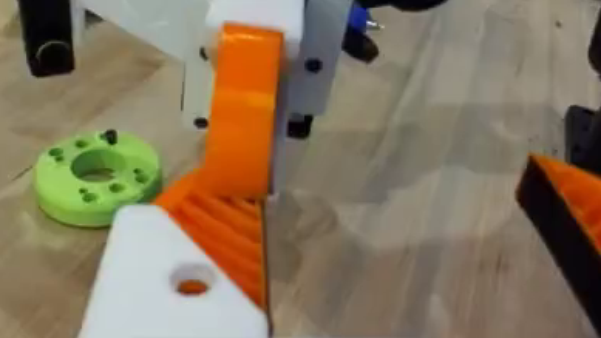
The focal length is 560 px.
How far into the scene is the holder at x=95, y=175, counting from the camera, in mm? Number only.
409
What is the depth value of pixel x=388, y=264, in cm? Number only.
38.7
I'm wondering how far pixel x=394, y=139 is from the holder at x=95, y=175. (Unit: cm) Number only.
25.6
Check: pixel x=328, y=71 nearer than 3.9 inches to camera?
no
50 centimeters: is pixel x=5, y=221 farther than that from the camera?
no
